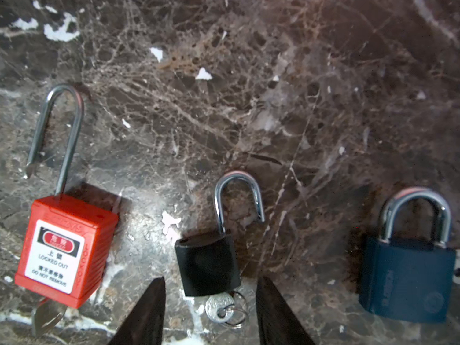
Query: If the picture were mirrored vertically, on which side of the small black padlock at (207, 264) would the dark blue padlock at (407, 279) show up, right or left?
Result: Right
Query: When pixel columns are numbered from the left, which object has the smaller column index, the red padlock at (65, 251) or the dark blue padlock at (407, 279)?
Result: The red padlock
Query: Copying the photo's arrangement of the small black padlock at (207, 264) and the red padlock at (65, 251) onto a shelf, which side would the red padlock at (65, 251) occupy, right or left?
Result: Left
